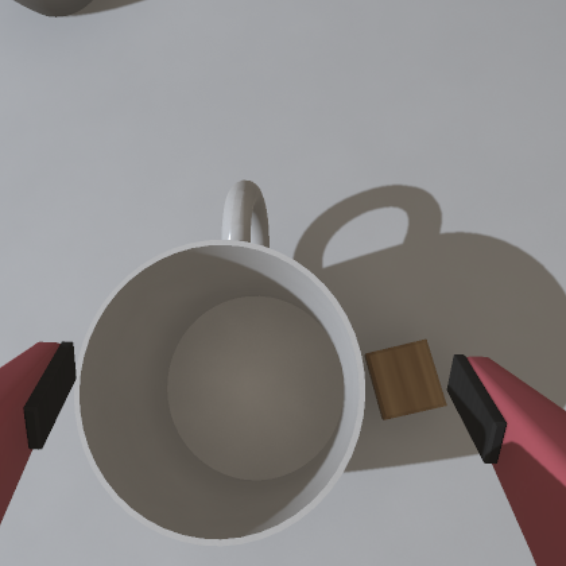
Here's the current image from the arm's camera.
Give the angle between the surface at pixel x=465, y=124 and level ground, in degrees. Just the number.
0

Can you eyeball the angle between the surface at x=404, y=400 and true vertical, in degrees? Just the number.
90

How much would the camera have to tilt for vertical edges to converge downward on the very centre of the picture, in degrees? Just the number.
11

